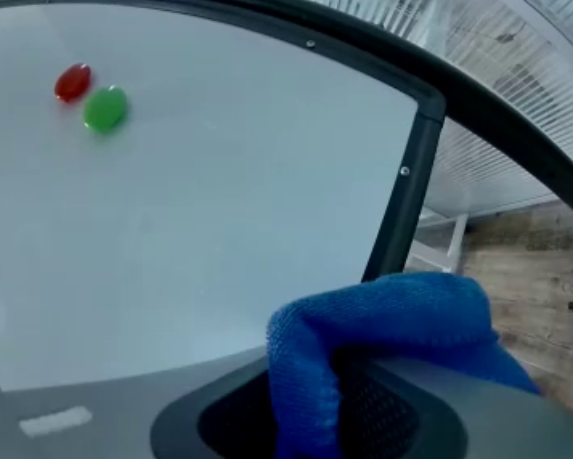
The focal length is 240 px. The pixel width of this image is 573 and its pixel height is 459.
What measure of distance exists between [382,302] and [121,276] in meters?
0.139

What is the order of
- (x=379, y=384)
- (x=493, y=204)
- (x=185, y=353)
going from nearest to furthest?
1. (x=379, y=384)
2. (x=185, y=353)
3. (x=493, y=204)

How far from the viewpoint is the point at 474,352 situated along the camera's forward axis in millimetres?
73

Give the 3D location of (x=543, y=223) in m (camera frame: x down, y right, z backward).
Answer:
(-0.020, 0.967, -0.626)

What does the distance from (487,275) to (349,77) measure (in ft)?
3.752

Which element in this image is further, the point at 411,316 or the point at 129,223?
the point at 129,223

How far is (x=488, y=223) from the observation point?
93.8cm

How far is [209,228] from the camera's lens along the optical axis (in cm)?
13.3

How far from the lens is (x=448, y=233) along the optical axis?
1240mm

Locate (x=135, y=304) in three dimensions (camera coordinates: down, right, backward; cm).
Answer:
(4.2, -8.7, -12.8)

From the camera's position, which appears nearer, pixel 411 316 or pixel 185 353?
pixel 411 316

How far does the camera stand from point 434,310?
2.92 inches

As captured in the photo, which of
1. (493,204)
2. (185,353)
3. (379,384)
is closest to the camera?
(379,384)

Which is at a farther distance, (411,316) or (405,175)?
(405,175)

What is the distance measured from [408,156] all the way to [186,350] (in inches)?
6.89

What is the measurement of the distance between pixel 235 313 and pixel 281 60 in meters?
0.160

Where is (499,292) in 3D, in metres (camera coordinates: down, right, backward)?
(0.264, 0.855, -0.746)

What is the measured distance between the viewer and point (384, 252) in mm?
132

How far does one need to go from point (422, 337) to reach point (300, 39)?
0.189 metres

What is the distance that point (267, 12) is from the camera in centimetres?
13.9

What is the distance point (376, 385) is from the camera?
66mm

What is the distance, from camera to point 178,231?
0.434ft

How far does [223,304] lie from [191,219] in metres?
0.050
